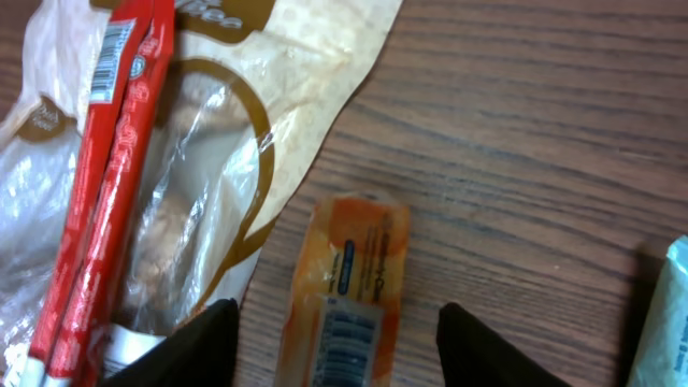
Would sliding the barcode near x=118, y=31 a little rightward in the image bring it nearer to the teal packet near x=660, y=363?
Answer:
yes
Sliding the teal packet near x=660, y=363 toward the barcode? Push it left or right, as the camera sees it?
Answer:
left
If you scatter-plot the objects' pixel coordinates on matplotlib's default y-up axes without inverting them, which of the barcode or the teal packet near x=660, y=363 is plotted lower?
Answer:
the barcode
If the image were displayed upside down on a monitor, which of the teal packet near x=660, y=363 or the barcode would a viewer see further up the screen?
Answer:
the teal packet
